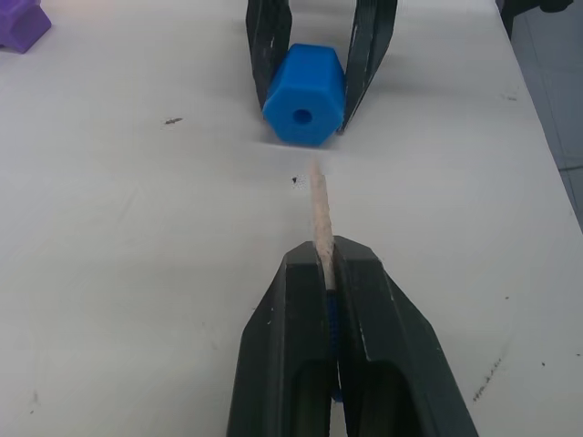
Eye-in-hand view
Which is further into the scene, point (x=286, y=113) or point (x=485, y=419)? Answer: point (x=286, y=113)
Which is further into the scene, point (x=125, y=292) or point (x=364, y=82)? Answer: point (x=364, y=82)
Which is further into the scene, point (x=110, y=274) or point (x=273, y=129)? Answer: point (x=273, y=129)
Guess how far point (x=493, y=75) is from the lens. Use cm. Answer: 18.0 cm
